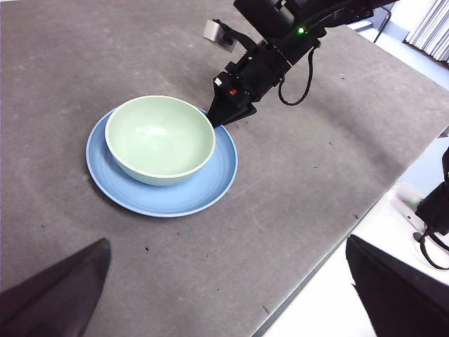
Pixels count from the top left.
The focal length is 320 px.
with the gripper stationary, does the blue plate at (210, 187) need to move left to line up with it?
Answer:
no
Is the green bowl at (159, 138) right of the claw?
Answer:
no
